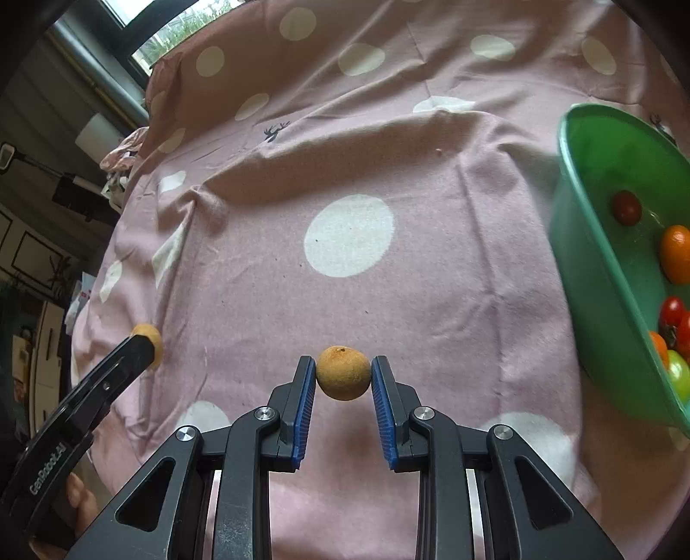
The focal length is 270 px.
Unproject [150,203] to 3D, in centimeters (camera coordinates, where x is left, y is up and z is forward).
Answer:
(31.4, 15.0, 32.9)

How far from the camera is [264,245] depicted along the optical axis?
210 mm

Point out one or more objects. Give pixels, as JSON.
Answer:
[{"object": "green bowl", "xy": [604, 275]}, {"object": "orange fruit", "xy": [676, 254]}]

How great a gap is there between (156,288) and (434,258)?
0.251 metres

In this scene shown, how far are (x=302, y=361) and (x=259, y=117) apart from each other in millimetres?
367

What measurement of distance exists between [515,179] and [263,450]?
18.1 cm

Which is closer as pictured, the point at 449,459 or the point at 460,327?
the point at 449,459

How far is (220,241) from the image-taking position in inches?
9.08

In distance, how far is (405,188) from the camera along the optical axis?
18.2cm

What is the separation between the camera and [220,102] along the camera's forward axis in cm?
36.0

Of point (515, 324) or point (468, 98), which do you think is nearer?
point (515, 324)

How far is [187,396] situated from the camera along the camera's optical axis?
0.584 feet

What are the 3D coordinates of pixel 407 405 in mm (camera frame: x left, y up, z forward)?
(-22, -38, 85)

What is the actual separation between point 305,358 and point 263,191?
0.174 meters

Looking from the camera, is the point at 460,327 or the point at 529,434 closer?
the point at 529,434

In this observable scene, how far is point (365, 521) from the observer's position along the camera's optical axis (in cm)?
10.0

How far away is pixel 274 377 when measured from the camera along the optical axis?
16.3cm

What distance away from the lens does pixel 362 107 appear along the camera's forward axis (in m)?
0.235
